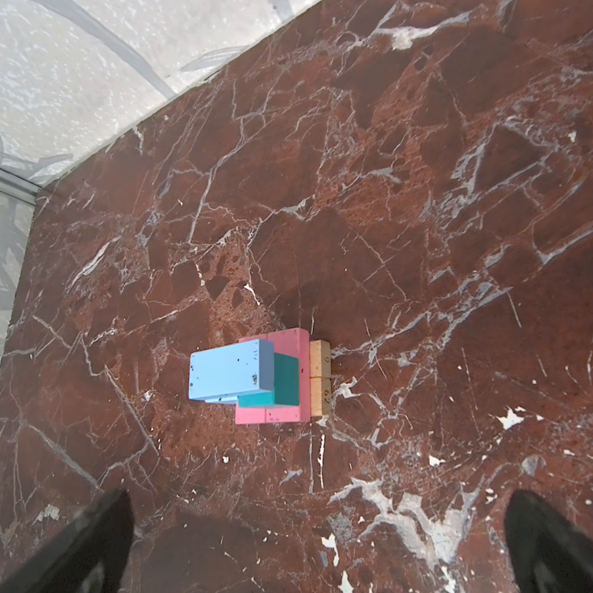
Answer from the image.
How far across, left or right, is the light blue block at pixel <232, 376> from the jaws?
Left: 4.8 centimetres.

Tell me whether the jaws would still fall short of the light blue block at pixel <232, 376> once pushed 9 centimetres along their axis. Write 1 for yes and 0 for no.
1

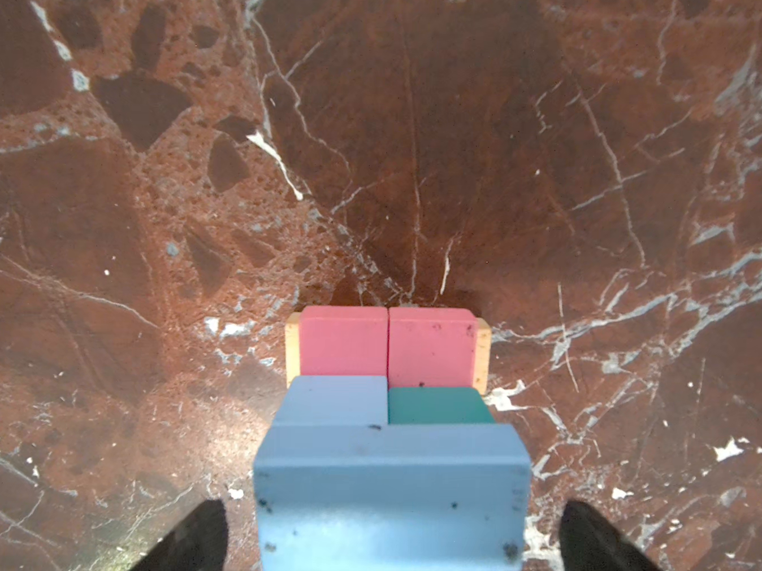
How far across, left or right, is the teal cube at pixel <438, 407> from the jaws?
Right: 1.6 centimetres.

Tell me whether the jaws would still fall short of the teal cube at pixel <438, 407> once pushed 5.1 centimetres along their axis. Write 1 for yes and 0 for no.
0

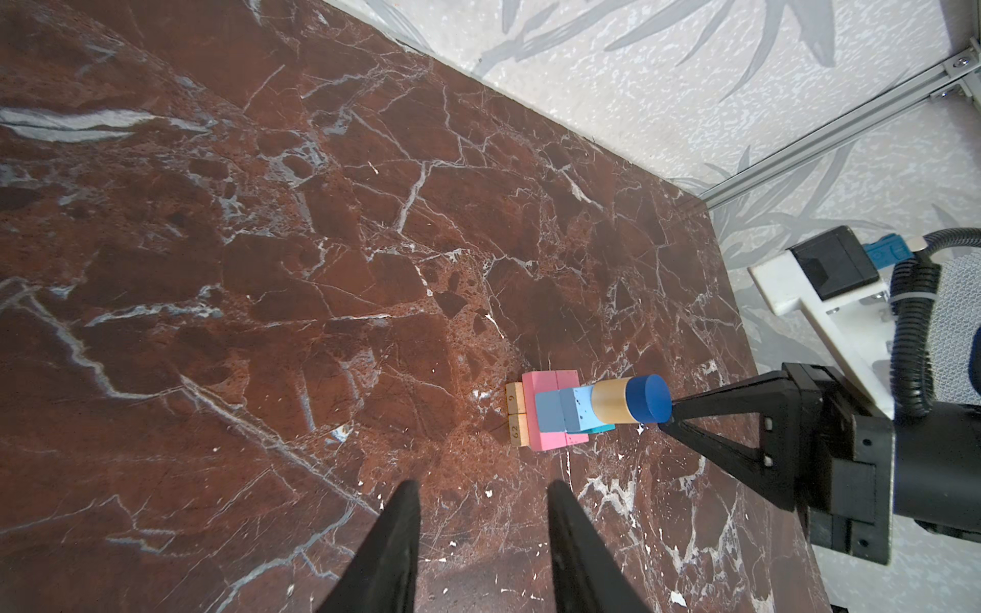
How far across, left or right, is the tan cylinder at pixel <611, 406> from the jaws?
Right: 9.0 centimetres.

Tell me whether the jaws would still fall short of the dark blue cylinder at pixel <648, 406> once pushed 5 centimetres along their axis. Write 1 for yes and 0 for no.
1

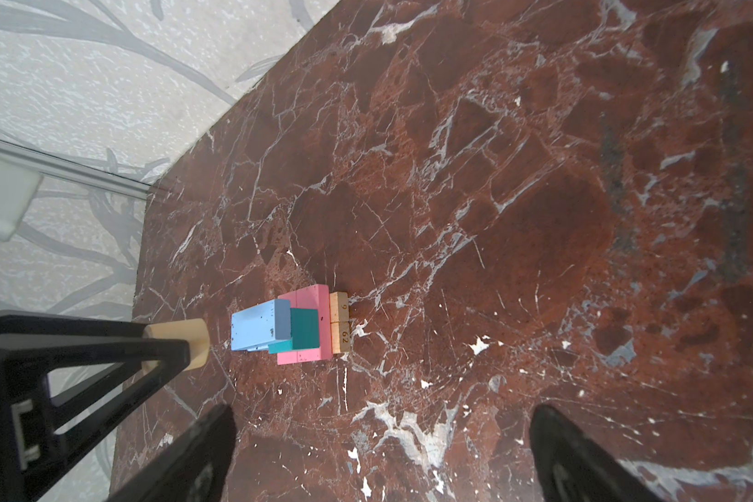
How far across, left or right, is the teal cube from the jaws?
Left: 5.7 centimetres.

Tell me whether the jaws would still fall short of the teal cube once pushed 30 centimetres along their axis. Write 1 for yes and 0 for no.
0

